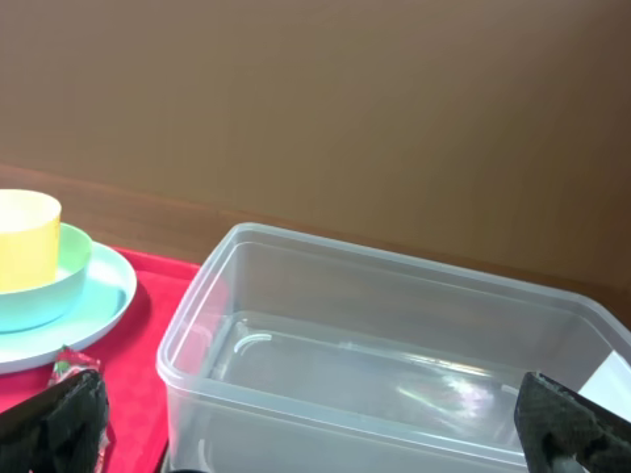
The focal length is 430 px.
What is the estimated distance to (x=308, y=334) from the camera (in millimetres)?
391

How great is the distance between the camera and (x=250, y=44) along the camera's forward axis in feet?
1.73

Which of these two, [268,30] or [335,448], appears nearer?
[335,448]

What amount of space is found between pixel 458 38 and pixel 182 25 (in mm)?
338

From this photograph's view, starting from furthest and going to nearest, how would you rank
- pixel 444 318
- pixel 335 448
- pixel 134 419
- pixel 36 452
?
pixel 444 318, pixel 134 419, pixel 335 448, pixel 36 452

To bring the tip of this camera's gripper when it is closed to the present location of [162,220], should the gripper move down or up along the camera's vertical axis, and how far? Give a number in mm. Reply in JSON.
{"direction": "up", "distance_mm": 56}

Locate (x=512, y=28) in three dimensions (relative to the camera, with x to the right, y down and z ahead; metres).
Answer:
(0.235, -0.249, 0.507)

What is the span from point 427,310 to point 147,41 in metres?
0.47

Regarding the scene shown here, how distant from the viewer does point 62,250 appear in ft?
1.15

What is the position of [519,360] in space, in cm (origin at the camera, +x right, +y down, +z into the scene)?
(18.4, 11.1, 38.2)

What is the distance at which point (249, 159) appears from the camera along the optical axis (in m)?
0.59

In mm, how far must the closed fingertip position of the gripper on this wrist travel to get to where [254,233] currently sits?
256

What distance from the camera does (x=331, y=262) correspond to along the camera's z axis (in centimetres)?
35.6

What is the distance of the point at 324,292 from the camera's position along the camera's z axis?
0.37m

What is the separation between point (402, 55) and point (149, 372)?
452mm

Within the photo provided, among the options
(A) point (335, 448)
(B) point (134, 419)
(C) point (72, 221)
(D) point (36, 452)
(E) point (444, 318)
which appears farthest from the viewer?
(C) point (72, 221)

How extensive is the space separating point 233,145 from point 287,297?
11.42 inches

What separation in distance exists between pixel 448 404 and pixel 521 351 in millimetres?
84

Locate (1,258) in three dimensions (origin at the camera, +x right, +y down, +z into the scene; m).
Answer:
(-0.220, 0.015, 0.295)

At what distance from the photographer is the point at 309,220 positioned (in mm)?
630

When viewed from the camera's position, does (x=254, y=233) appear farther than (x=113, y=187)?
No

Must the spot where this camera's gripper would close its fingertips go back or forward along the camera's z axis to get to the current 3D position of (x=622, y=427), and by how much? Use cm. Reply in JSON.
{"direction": "back", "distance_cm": 2.7}

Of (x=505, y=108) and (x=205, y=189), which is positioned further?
(x=205, y=189)

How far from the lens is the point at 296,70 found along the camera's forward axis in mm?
539

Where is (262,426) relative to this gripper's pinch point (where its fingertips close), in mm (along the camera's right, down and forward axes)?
(-24, 56, 108)

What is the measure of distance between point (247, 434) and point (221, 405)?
0.072 ft

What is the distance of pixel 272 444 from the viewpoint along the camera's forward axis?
209mm
